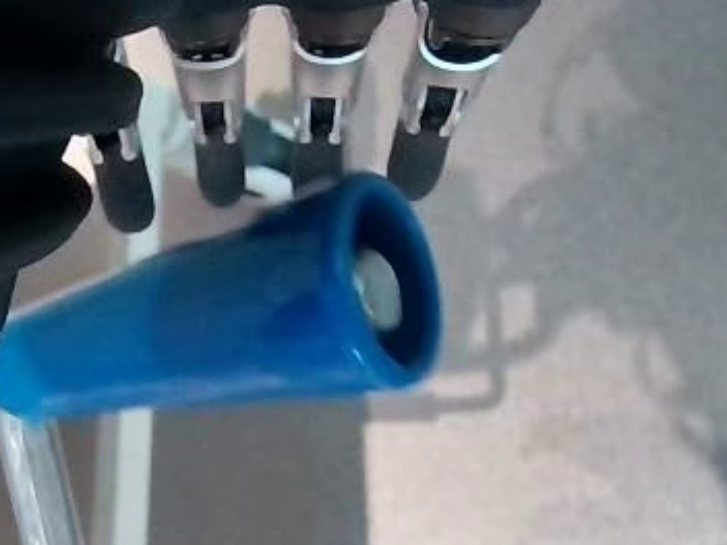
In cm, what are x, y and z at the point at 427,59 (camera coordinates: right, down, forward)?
(1.1, -4.0, 13.3)

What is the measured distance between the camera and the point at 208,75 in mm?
149

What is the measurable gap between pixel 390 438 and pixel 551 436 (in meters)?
0.13

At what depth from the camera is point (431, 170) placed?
6.94 inches

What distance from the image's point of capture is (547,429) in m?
0.53

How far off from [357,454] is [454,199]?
0.807ft

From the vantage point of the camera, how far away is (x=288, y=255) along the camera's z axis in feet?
0.48

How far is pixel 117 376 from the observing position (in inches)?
6.74

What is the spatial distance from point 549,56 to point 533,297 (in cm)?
20.8

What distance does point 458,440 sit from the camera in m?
0.56

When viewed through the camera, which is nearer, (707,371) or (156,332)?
(156,332)

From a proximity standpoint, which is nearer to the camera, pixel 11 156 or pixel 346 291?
pixel 11 156

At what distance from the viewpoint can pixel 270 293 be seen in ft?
0.48

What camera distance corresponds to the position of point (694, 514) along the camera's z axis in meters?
0.47

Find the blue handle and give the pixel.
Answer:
(230, 322)

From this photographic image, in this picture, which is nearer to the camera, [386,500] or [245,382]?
[245,382]

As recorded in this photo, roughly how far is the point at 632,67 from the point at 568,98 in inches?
1.88

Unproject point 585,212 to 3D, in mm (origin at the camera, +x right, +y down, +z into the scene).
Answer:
(169, -45, 565)
